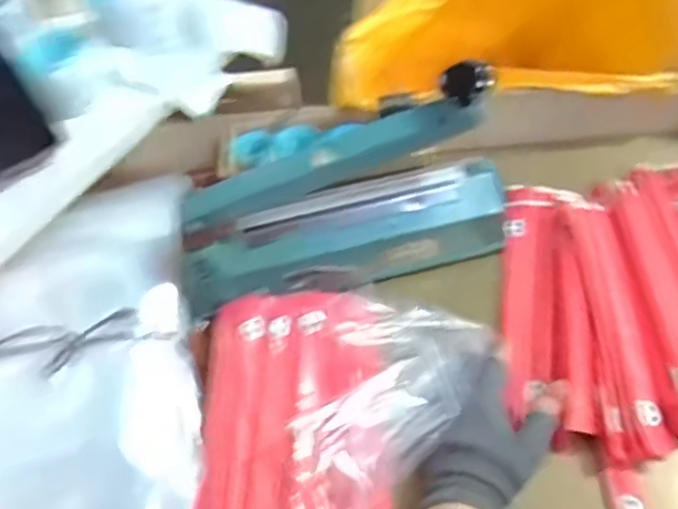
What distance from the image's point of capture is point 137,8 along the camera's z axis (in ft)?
2.089

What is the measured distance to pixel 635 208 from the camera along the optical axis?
2.004ft

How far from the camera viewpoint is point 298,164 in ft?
1.708

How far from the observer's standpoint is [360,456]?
46.7 centimetres

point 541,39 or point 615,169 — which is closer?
point 615,169

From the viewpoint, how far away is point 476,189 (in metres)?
0.584

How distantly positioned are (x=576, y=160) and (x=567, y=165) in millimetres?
10

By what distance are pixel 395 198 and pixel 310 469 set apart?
261mm

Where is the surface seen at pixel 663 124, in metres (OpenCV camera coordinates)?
(0.348, -0.139, 0.677)

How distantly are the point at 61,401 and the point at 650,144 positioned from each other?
62.4 cm

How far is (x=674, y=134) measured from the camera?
67.7 centimetres

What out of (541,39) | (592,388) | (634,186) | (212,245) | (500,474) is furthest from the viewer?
(541,39)

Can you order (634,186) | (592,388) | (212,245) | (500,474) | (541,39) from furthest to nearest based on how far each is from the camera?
(541,39), (634,186), (212,245), (592,388), (500,474)

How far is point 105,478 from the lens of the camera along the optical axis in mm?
484

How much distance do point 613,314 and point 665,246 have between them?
0.357 feet

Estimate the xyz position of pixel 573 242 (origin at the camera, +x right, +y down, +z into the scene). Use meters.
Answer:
(0.219, -0.011, 0.590)

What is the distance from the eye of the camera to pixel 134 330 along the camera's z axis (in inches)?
21.32

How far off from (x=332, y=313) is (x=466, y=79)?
0.223m

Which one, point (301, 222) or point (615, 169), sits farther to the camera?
point (615, 169)

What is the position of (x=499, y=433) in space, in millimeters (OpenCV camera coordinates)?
(118, 132, 465)

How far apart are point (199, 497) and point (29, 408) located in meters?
0.154

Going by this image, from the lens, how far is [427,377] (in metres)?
0.488

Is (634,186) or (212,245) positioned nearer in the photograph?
(212,245)
